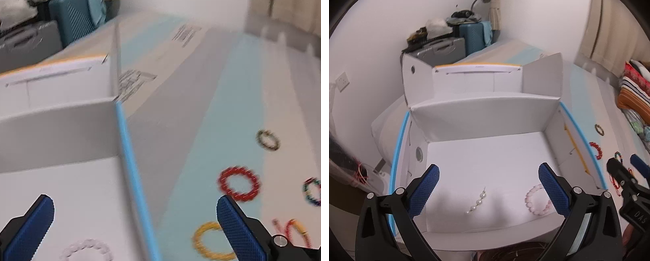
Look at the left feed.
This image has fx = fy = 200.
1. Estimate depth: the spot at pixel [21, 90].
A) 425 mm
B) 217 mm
A
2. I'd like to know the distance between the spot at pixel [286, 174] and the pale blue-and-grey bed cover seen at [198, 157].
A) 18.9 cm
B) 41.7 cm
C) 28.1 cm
A
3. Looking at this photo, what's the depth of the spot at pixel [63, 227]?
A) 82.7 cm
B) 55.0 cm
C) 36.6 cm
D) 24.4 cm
D
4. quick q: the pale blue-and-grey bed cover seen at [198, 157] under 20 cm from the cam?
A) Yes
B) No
B
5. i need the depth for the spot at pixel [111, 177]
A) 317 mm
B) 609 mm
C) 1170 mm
A
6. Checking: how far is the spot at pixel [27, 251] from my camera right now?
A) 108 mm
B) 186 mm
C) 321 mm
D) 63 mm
D
